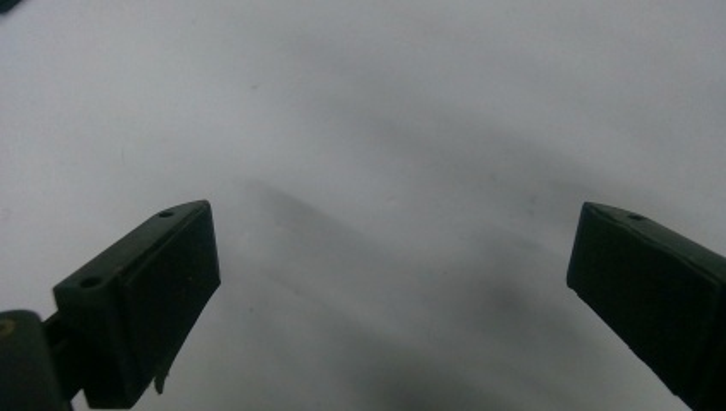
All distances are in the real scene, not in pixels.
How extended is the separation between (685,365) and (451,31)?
0.102 metres

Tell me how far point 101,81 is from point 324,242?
8.8 centimetres

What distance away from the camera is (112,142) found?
0.385 feet

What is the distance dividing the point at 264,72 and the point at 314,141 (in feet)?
0.089

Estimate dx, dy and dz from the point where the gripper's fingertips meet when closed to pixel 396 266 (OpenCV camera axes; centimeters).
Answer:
(0.2, 1.2, 0.2)

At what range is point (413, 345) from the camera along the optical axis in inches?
4.45

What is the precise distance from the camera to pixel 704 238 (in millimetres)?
112

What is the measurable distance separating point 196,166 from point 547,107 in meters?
0.111

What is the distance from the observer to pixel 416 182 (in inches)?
4.54

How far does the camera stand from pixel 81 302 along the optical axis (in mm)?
55

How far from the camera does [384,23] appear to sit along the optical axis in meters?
0.117

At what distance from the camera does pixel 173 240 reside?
2.86 inches

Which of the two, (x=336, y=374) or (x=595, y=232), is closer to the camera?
(x=595, y=232)

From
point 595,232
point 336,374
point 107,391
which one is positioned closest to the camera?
point 107,391

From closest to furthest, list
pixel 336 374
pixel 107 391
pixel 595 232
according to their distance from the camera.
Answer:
1. pixel 107 391
2. pixel 595 232
3. pixel 336 374

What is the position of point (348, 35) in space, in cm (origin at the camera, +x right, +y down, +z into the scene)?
(-0.4, -5.4, 11.7)

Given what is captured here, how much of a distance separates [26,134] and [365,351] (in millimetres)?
127

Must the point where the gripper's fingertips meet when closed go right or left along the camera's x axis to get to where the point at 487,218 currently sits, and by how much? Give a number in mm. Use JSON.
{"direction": "right", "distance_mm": 29}

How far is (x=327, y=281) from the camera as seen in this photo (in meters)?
0.115

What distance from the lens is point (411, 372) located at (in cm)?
11.3

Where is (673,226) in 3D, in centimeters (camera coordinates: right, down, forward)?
(9.5, 0.7, 11.3)

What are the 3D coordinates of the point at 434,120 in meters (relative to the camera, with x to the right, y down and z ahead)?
(0.022, -0.026, 0.116)

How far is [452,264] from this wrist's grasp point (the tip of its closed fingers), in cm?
2.2

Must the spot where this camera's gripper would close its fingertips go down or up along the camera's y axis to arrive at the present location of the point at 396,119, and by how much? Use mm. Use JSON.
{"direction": "up", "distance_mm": 33}

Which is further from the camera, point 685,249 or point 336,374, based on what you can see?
point 336,374

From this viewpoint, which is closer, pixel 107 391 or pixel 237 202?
pixel 107 391
